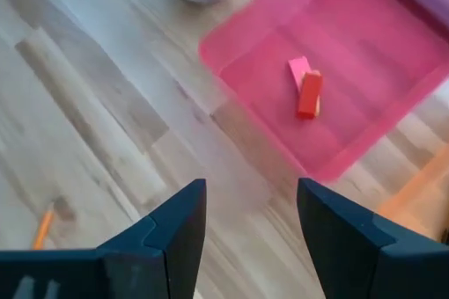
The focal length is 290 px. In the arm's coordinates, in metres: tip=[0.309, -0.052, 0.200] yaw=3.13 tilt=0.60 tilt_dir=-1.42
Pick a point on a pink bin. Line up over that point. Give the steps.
Pink bin: at (399, 80)
Going straight down, the gripper lands at: (258, 203)
Offset right in the picture ≈ 0.166 m
Offset up in the picture ≈ 0.141 m
Picture right, in the arm's axes = (cos(yaw), sin(yaw)) = (cos(3.13), sin(3.13)) = (-1.000, 0.012)
Picture up, in the arm's axes = (-sin(yaw), cos(yaw)) = (-0.012, -1.000)
Move = offset right × picture right + offset up × picture up = 0.166 × (-1.000, 0.012) + 0.141 × (-0.012, -1.000) = (-0.168, -0.139) m
New position = tip + move = (0.309, -0.052) + (-0.168, -0.139) = (0.141, -0.191) m
Length of the move = √((-0.168)² + (-0.139)²) = 0.218 m
Already lined up (within 0.02 m)? 0.218 ≥ 0.02, so no
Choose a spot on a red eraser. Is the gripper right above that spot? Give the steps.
Red eraser: at (310, 91)
Going straight down, the gripper lands at: (258, 203)
Offset right in the picture ≈ 0.059 m
Offset up in the picture ≈ 0.118 m
Picture right, in the arm's axes = (cos(yaw), sin(yaw)) = (cos(3.13), sin(3.13)) = (-1.000, 0.012)
Picture up, in the arm's axes = (-sin(yaw), cos(yaw)) = (-0.012, -1.000)
Move = offset right × picture right + offset up × picture up = 0.059 × (-1.000, 0.012) + 0.118 × (-0.012, -1.000) = (-0.060, -0.117) m
New position = tip + move = (0.309, -0.052) + (-0.060, -0.117) = (0.249, -0.169) m
Length of the move = √((-0.060)² + (-0.117)²) = 0.131 m
Lined up (within 0.02 m)? 0.131 ≥ 0.02, so no
